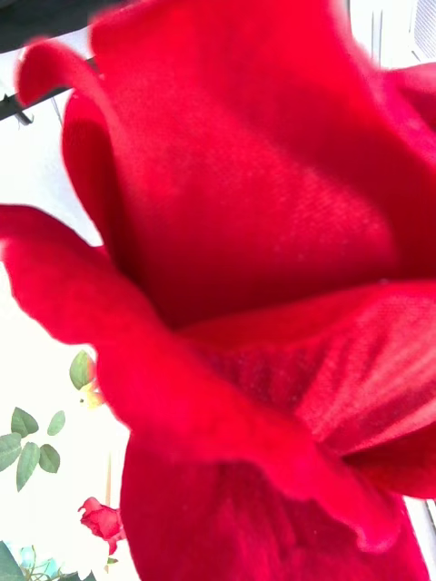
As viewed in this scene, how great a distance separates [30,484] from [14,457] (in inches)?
1.84

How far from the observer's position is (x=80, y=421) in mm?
585

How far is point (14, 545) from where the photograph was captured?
422 millimetres

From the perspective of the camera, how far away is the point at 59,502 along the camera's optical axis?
0.50m

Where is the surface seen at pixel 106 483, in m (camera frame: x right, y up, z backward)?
(-0.187, -0.331, -0.605)

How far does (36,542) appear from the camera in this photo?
0.45m

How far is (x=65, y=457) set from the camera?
53.4 centimetres

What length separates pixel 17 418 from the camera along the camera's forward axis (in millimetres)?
455

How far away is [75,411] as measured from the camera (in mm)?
579

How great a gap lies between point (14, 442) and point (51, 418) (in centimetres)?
7.7

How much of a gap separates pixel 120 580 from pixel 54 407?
286 millimetres

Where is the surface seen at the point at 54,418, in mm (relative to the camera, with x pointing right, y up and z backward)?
(-240, -191, -526)

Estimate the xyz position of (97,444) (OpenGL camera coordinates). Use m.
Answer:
(-0.204, -0.266, -0.610)

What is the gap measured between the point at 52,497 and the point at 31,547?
6.0 centimetres

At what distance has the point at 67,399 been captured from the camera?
1.870ft

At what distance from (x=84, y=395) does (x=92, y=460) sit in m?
0.11

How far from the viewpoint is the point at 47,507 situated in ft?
1.58
